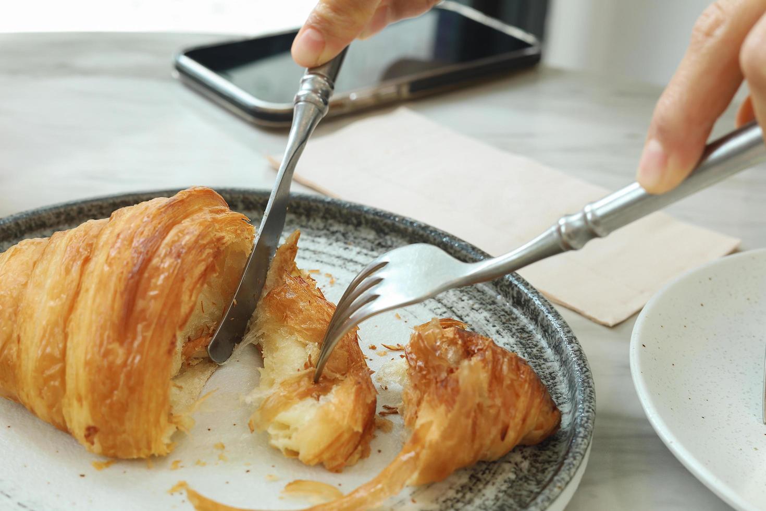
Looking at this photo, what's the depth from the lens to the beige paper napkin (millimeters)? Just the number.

475

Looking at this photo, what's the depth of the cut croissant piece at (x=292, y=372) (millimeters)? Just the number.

335

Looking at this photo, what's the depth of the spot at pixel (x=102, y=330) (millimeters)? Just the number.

310

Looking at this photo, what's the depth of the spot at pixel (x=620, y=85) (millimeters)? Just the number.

623

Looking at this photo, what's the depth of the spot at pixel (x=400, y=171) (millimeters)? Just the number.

504

